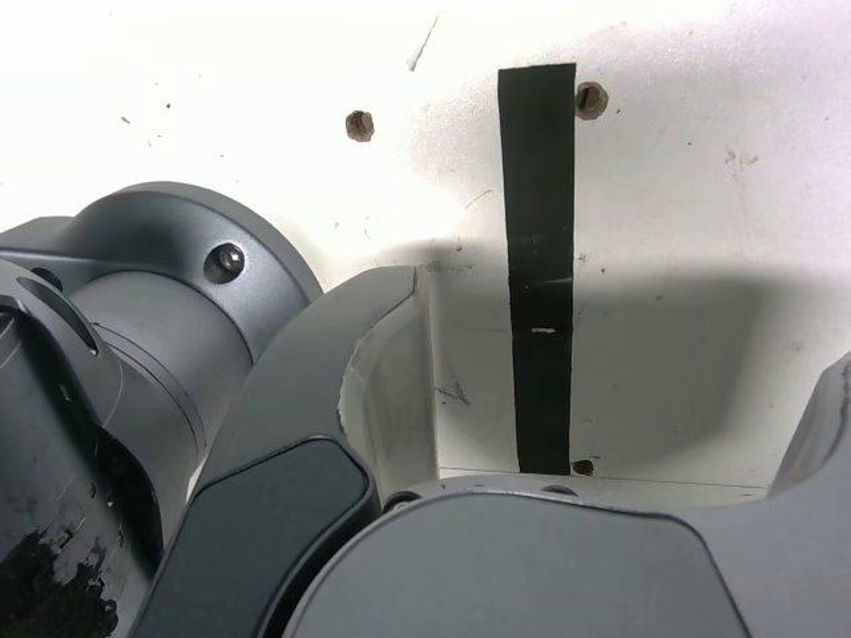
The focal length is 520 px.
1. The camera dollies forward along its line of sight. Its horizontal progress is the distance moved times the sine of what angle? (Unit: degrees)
33 deg.
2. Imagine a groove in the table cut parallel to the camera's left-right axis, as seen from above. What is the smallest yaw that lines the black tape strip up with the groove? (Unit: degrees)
82 deg.
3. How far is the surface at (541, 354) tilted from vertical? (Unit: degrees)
90 deg.
